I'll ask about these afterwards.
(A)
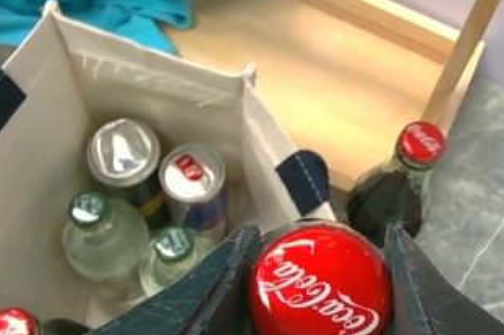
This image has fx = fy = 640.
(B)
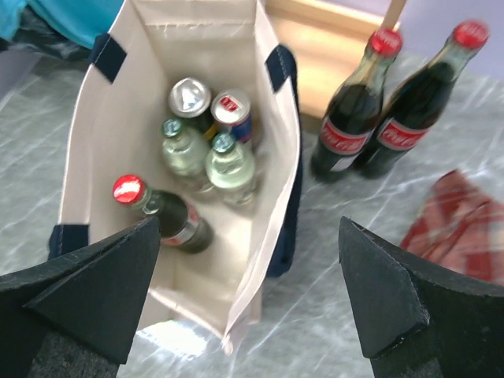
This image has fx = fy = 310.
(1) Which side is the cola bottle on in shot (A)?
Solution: Right.
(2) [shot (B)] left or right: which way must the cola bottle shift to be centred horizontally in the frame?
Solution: Left.
